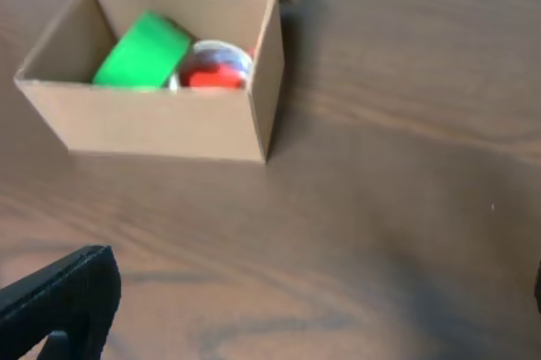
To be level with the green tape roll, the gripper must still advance 12 inches.
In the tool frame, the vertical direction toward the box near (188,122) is down.
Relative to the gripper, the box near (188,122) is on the left.
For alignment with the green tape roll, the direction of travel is left.
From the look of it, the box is 14 inches from the camera.
